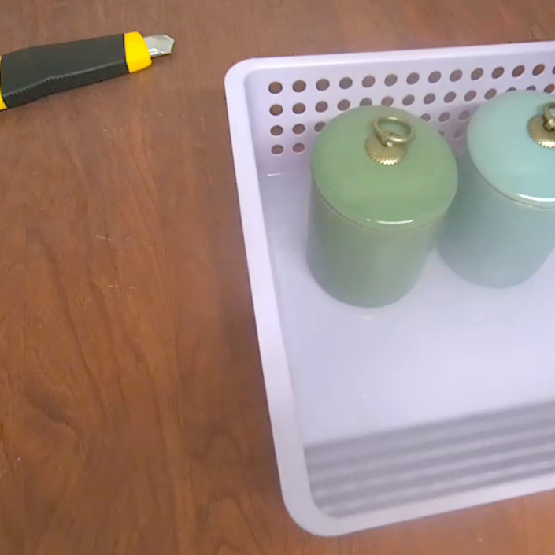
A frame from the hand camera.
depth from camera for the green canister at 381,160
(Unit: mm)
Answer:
approximately 274 mm
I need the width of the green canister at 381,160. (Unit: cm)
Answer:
approximately 7.2 cm
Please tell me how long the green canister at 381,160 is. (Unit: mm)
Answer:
approximately 109 mm
